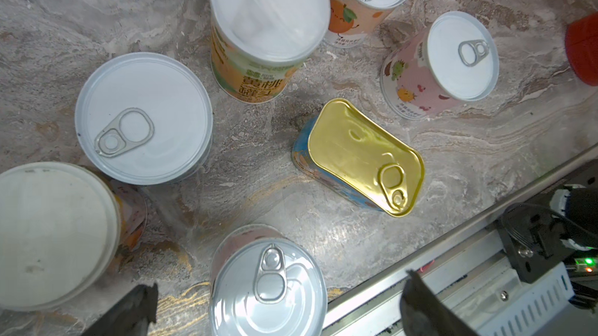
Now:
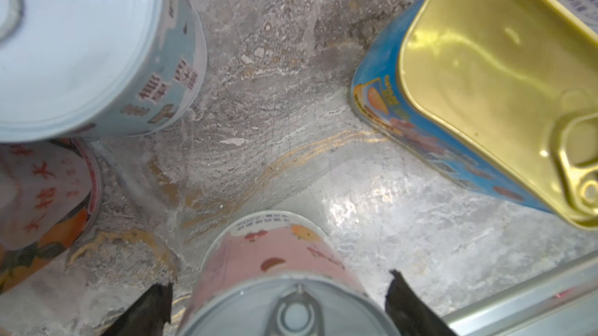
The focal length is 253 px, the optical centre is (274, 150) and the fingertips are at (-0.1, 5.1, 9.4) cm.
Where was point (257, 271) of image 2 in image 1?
[249, 240]
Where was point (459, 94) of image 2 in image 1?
[335, 158]
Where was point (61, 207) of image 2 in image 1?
[136, 223]
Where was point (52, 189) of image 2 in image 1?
[137, 212]
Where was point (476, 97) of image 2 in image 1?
[343, 159]
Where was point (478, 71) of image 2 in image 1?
[343, 148]
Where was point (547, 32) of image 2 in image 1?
[370, 131]
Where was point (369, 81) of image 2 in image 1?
[299, 150]
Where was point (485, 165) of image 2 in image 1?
[352, 190]
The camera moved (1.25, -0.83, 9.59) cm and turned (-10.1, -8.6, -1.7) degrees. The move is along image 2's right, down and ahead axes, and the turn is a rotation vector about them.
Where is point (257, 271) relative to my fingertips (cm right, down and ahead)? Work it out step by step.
Same point in image 1: (249, 240)
Lens distortion: small, but non-square pixels can throw off triangulation
Estimated depth ≈ 7.3 cm
Right of the camera ≈ -0.5 cm
Down from the camera ≈ 3.3 cm
From the fingertips = (right, down, depth) − fingertips = (-0.5, 3.3, 7.3) − (-0.1, 5.1, 9.4) = (-0.4, -1.8, -2.1) cm
Between the fingers? no
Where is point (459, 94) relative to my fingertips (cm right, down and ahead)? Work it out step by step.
Same point in image 1: (335, 158)
Lens distortion: small
With the camera's turn undone = (335, 158) rotated by (10.1, 8.6, 1.7) degrees = (378, 115)
Shift in x = 378 − 459 = -81 px
Pixels from centre = 378 − 274 = 104 px
Depth = (focal length × move right − pixels from centre × move ahead) / shift = (253 × 1.25 − 104 × 9.59) / (-81) = (316.25 − 997.36) / (-81) = -681.11 / (-81) = 8.4 cm
Right of the camera = (x − centre x) × depth / focal length = (459 − 274) × 8.4 / 253 = 6.1 cm
Down from the camera = (y − centre y) × depth / focal length = (94 − 150) × 8.4 / 253 = -1.9 cm
From the fingertips = (right, down, depth) − fingertips = (6.1, -1.9, 8.4) − (-0.1, 5.1, 9.4) = (6.2, -7.0, -1.0) cm
Between the fingers? no
